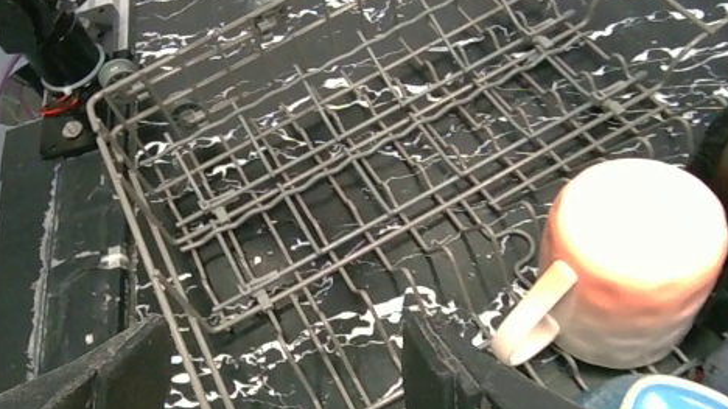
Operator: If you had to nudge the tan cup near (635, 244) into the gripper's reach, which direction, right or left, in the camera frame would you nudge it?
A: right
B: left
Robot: B: left
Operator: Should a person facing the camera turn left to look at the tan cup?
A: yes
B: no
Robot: A: yes
